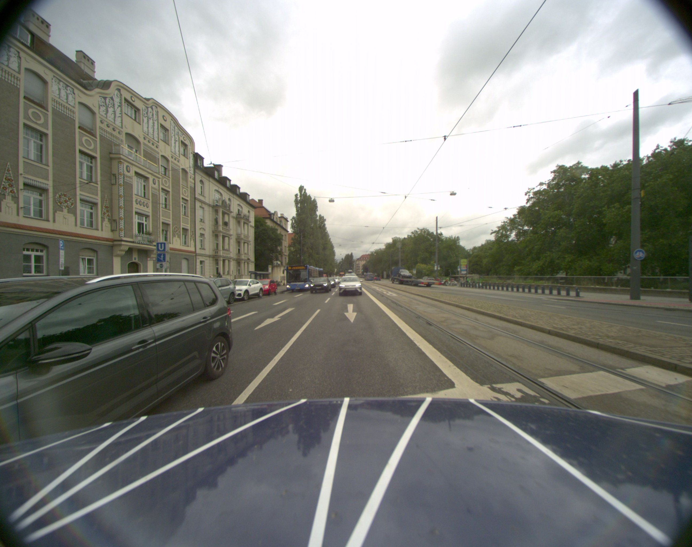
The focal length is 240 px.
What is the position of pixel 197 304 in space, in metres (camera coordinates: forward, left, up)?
(3.58, 2.21, -0.41)

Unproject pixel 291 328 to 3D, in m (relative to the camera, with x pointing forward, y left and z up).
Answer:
(7.93, 1.82, -1.70)

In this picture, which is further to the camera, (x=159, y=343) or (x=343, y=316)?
(x=343, y=316)

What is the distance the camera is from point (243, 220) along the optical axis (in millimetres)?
44384

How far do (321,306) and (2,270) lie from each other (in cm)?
1902

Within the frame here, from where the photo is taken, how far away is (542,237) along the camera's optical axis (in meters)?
49.0

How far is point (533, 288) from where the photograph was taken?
81.4 ft

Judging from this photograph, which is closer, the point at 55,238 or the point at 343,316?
the point at 343,316

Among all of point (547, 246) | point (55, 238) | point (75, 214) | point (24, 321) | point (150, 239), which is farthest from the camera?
point (547, 246)

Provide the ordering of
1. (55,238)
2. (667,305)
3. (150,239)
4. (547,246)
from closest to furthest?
(667,305), (55,238), (150,239), (547,246)

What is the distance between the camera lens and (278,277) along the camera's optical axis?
46.0m

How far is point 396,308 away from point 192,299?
9013mm

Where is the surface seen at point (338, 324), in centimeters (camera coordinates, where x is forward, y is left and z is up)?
(819, 30, -164)

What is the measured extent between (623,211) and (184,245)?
59870 millimetres

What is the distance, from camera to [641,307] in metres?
11.0

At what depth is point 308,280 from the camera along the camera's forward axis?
26.4 metres

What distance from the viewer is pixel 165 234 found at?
27875 millimetres

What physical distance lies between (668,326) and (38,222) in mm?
31279

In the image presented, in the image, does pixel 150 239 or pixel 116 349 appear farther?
pixel 150 239

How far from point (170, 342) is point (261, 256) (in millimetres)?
55063

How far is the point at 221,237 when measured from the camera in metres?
36.7

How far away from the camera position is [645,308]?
10879mm

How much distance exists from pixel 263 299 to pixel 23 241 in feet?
48.5
